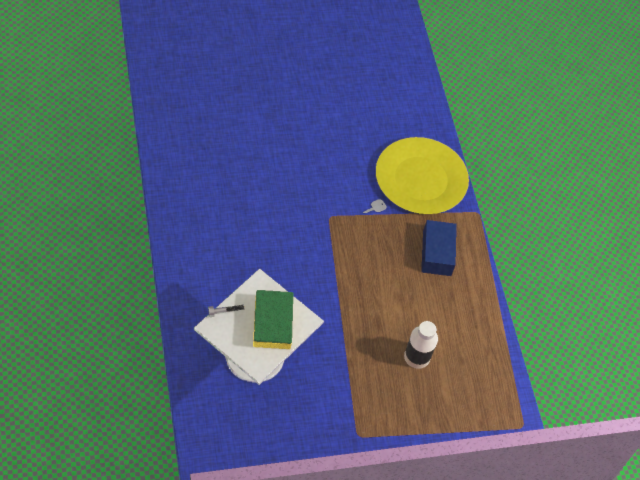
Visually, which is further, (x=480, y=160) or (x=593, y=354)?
(x=480, y=160)

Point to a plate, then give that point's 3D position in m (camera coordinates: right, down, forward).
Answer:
[422, 175], at (0.203, -0.128, 2.458)

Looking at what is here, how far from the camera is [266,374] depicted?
6.748ft

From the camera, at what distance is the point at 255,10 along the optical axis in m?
2.654

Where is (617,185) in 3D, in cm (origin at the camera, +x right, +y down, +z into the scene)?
(86.3, -15.8, 359.3)

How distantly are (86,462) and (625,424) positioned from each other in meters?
1.574

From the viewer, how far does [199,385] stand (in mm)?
2164

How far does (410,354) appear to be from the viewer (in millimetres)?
2203

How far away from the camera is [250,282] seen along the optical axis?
2.149 meters

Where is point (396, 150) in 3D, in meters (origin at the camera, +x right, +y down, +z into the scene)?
(0.153, -0.179, 2.475)

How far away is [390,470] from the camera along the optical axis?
1730mm

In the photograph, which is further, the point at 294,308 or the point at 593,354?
the point at 593,354

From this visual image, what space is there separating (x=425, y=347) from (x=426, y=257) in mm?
213

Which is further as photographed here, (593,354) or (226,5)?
(593,354)

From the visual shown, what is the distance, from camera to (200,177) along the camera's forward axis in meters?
2.403

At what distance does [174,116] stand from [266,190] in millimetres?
251

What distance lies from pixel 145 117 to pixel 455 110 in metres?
1.432

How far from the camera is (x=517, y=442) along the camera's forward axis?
1.741m

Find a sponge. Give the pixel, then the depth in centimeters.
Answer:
(273, 319), 208.4 centimeters
